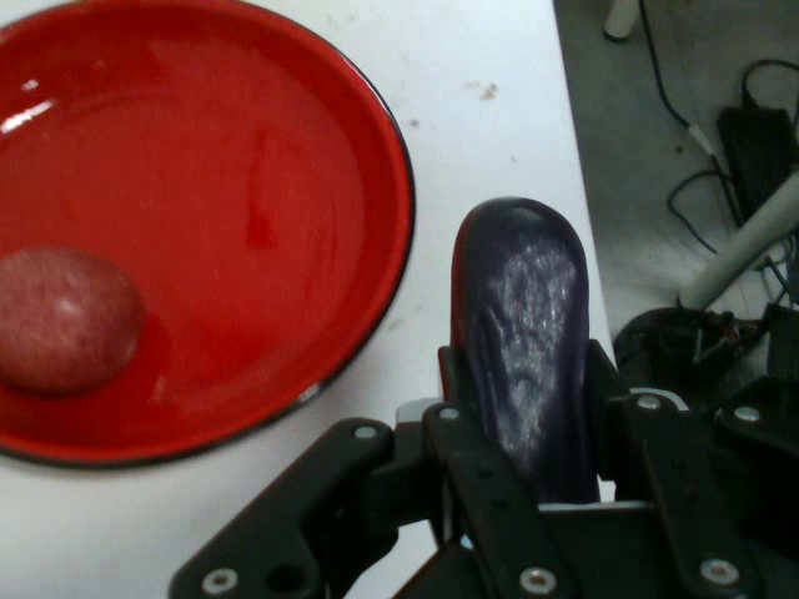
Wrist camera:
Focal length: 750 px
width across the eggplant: 3 centimeters.
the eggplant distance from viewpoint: 18 centimeters.
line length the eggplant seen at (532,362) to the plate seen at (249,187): 24 centimeters.
